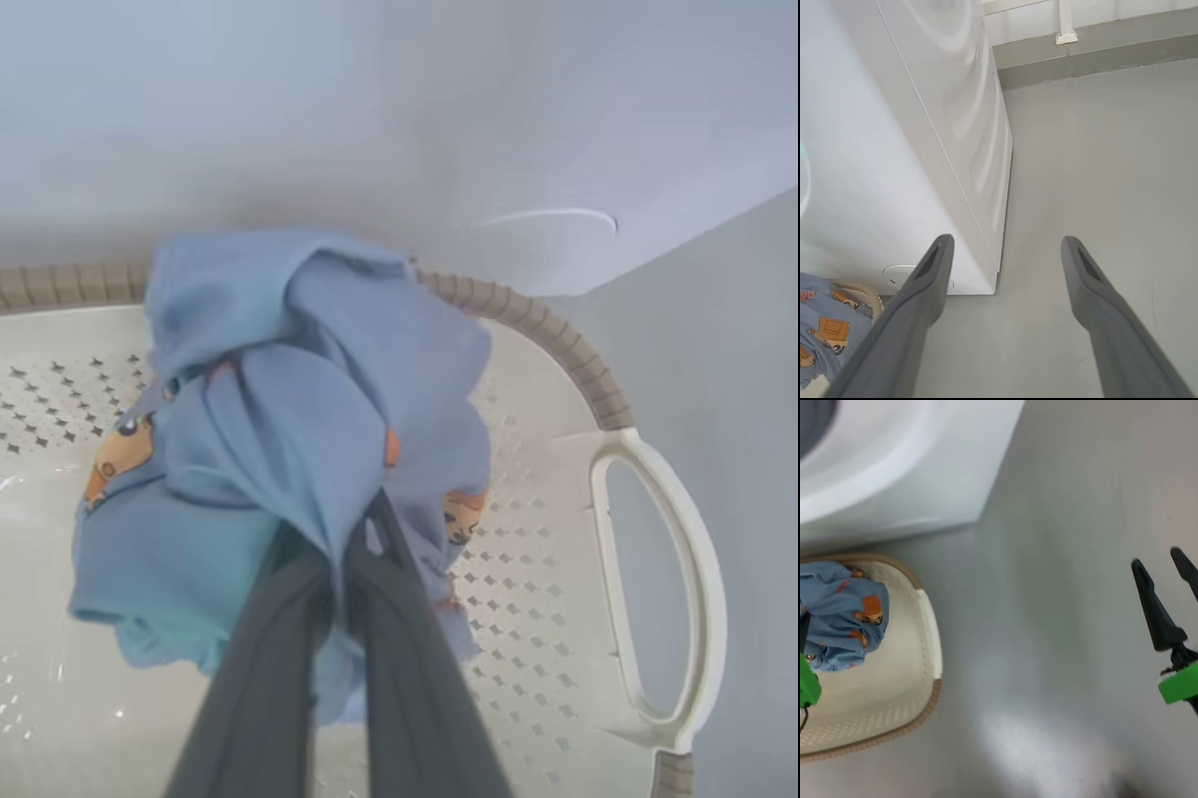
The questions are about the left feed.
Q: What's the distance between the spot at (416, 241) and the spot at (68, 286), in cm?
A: 12.6cm
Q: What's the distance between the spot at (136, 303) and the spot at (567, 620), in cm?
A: 18.6cm
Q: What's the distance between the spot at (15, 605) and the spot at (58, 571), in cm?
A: 2.0cm
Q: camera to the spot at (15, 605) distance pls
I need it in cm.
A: 21.6cm
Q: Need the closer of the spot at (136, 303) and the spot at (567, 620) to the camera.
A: the spot at (136, 303)
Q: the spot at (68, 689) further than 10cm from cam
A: yes
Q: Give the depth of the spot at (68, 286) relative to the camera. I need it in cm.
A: 13.6cm
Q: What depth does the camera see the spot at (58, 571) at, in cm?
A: 22.7cm
